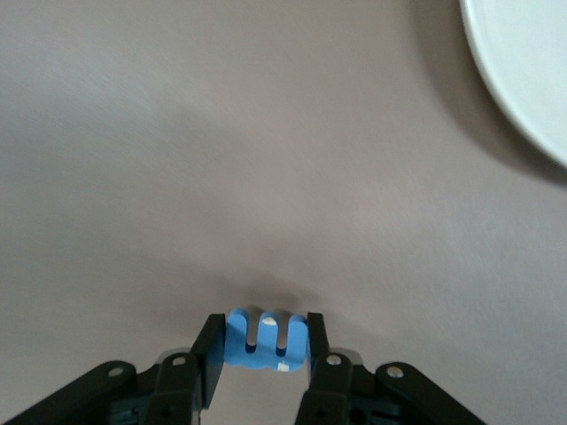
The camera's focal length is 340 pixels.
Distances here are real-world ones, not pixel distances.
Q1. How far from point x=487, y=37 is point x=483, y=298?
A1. Roughly 120 millimeters in a straight line.

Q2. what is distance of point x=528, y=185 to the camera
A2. The camera is 166 millimeters from point x=528, y=185.

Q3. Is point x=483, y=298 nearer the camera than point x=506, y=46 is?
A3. No

